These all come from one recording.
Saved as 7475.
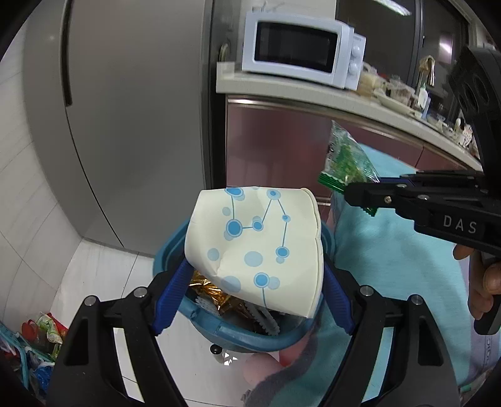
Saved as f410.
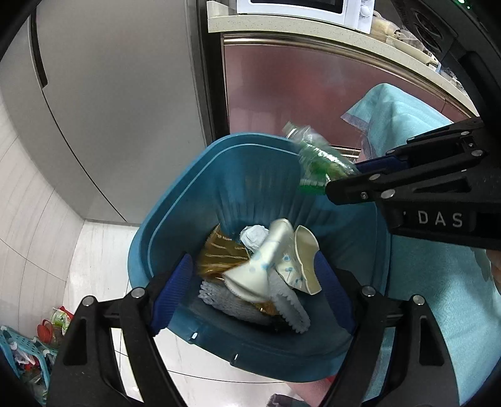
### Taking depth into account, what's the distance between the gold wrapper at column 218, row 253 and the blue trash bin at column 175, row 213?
Approx. 85 millimetres.

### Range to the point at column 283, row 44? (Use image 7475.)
Approx. 490 millimetres.

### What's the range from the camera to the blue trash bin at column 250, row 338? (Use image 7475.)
Approx. 145 millimetres.

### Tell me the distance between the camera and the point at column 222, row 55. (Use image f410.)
Approx. 346 millimetres.

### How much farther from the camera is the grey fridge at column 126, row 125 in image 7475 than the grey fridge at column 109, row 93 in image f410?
116 millimetres.

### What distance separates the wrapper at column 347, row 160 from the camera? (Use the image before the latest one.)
Approx. 135 millimetres.

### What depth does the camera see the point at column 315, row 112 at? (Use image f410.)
Approx. 455 millimetres.

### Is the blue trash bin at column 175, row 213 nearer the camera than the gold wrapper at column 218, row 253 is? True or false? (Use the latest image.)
True.

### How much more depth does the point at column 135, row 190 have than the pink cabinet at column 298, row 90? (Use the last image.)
Approx. 199 millimetres.

